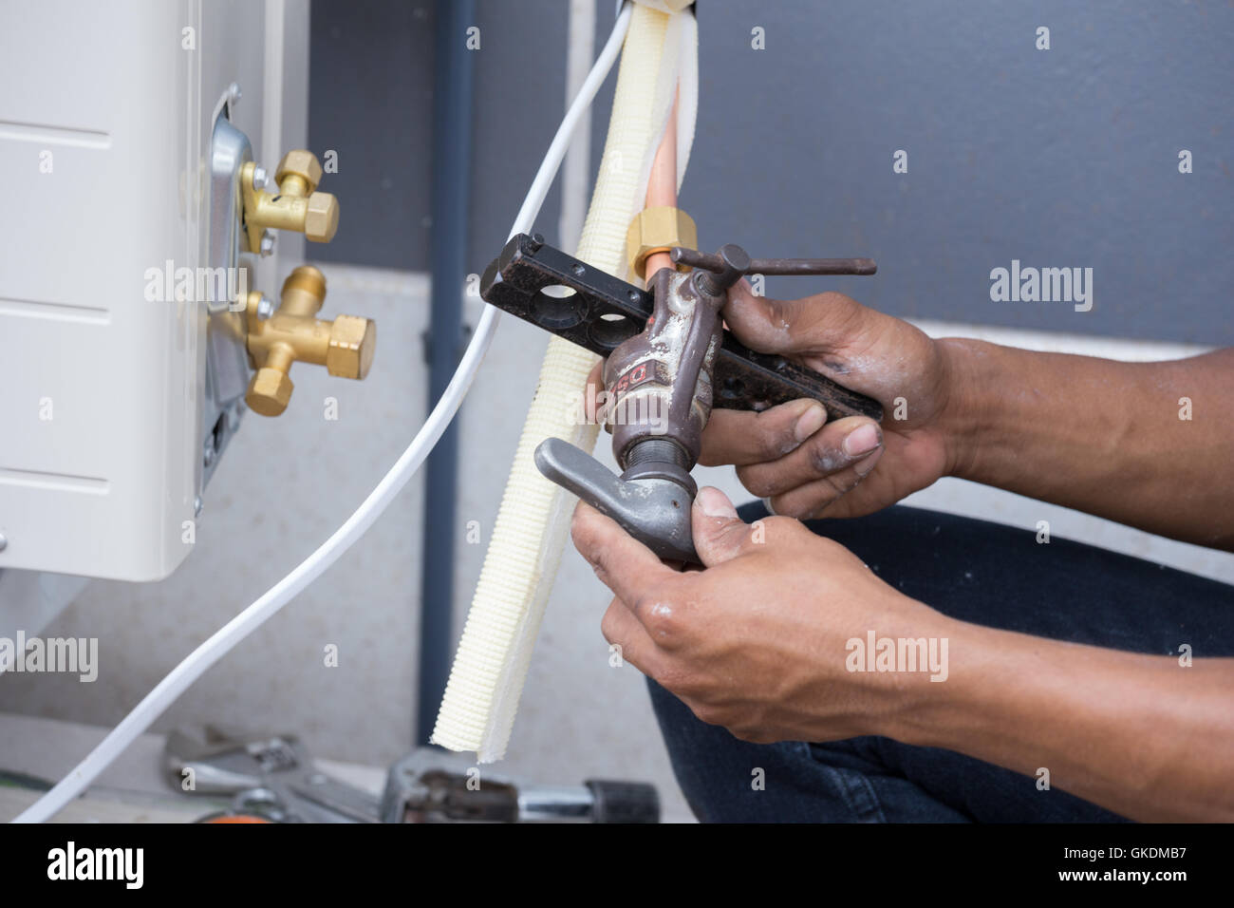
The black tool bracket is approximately 2.9 cm in width.
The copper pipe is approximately 1.2 cm in width.
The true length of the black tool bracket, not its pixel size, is 17.1 cm.
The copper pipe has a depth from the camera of 69.7 cm.
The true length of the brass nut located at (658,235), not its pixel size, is 3.1 cm.
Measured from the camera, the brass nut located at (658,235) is 66.6 cm away.
